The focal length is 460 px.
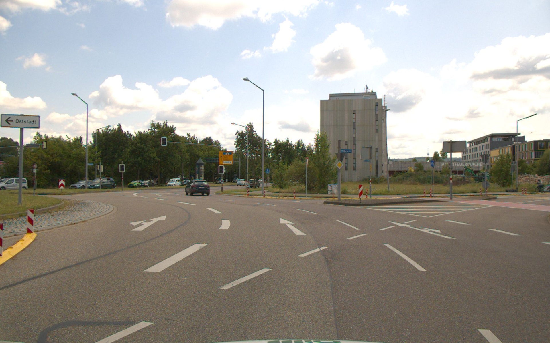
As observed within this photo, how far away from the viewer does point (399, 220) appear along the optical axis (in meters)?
16.4

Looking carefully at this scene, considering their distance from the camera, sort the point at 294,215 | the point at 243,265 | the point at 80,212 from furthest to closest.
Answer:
the point at 294,215, the point at 80,212, the point at 243,265

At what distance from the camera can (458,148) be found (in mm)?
34267

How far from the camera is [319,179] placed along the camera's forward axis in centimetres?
4952

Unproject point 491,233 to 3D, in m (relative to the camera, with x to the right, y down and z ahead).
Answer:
(5.98, 1.73, 13.02)

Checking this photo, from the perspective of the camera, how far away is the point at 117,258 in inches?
306

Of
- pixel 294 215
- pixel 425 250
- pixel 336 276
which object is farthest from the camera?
pixel 294 215

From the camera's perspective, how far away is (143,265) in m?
7.20

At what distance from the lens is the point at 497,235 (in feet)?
41.3

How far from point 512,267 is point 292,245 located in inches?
160

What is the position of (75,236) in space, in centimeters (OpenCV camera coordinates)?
(-452, 143, 1023)

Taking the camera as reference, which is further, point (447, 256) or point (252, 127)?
point (252, 127)

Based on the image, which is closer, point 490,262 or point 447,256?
point 490,262

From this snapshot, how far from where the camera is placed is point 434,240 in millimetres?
11143

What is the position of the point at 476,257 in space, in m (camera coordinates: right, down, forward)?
(3.69, 1.60, 8.68)

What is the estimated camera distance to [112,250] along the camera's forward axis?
8.53m

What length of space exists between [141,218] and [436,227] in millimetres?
9307

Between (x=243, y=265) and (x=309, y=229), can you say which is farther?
(x=309, y=229)

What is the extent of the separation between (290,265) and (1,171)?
7266 centimetres

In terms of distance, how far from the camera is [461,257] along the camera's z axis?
8.77m

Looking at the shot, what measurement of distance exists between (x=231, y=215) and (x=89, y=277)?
10318mm

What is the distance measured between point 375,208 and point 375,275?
54.2ft

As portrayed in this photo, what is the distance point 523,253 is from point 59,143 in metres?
73.3
